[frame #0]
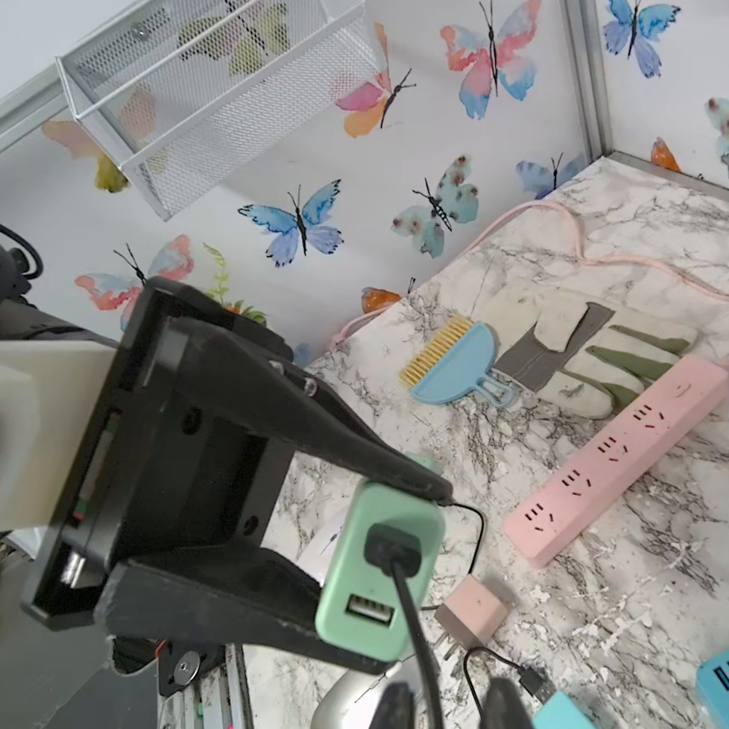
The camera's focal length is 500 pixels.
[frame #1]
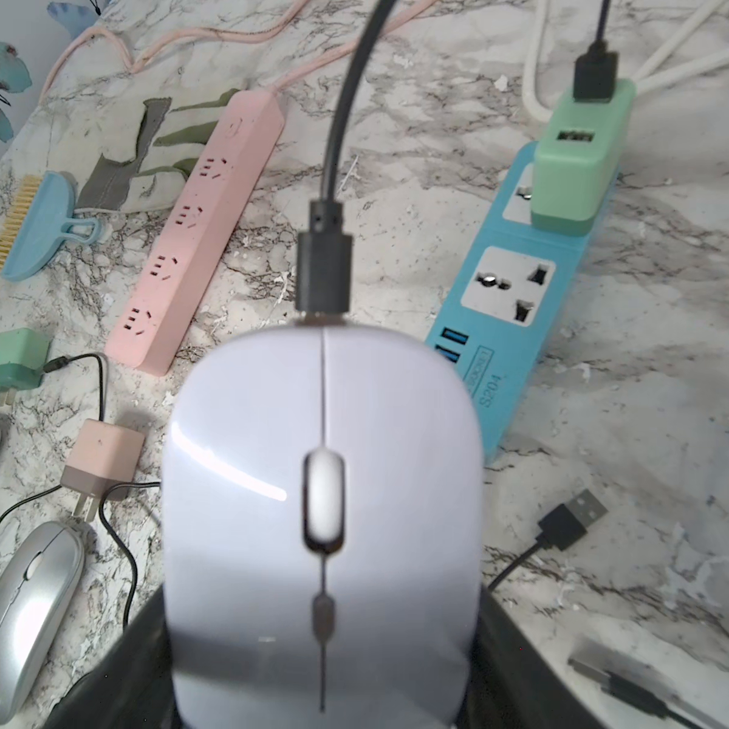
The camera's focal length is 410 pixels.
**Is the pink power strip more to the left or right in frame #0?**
right

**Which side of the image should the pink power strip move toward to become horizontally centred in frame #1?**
right

